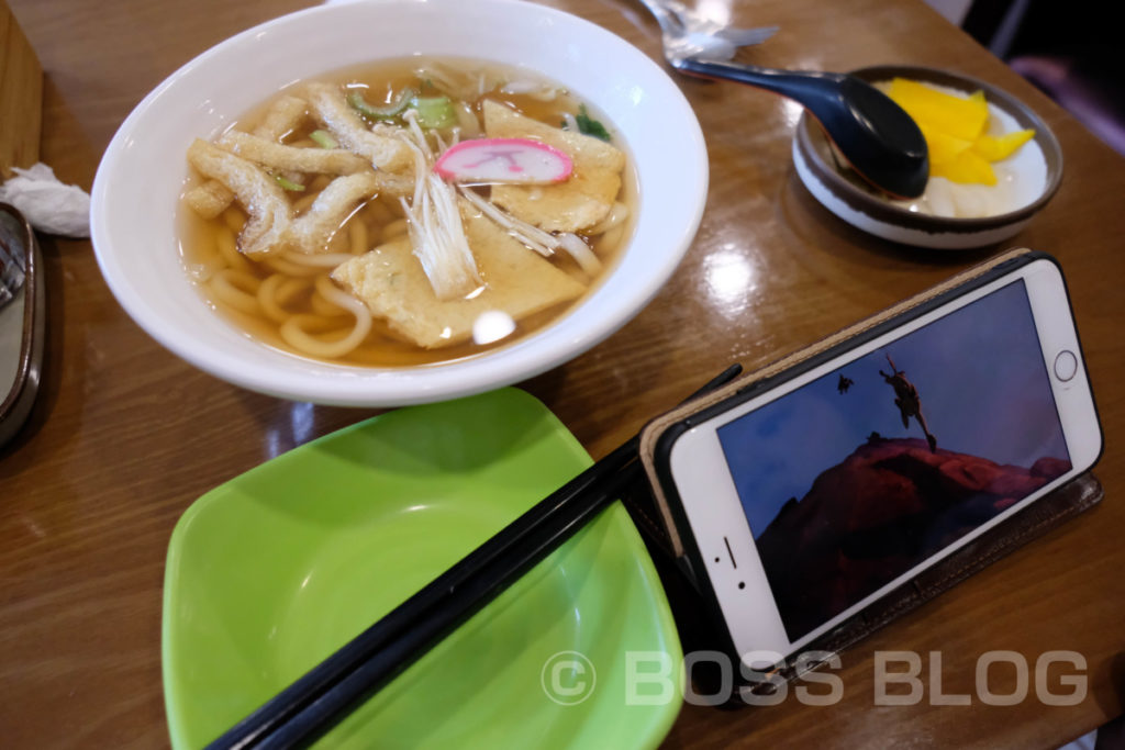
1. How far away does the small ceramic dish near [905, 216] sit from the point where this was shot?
30.1 cm
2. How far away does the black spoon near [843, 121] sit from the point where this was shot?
32.1 cm
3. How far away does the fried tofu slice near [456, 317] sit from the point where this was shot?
26.9 cm
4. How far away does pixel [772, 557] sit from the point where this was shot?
21.1 cm
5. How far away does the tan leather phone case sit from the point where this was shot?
23.1 cm
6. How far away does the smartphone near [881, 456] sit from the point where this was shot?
22.3 cm
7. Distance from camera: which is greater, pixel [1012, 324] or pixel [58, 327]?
pixel [58, 327]
